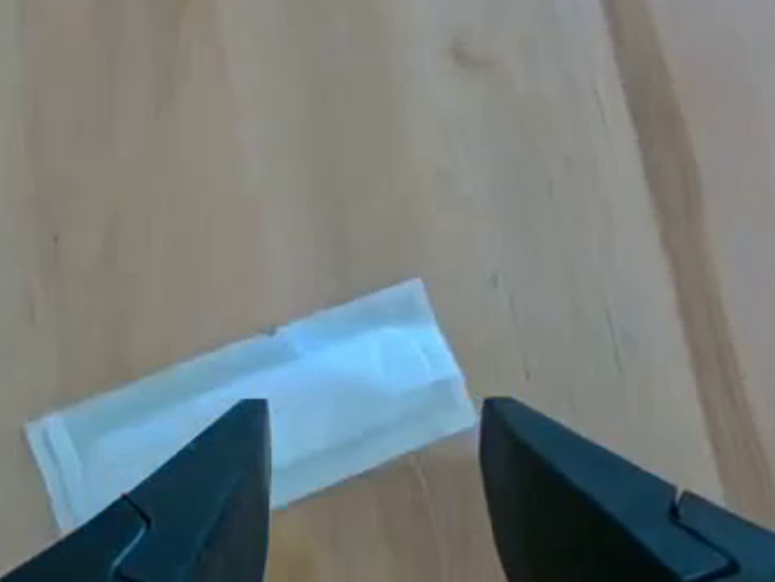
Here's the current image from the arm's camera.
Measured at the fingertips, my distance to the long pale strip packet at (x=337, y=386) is 0.05 metres.
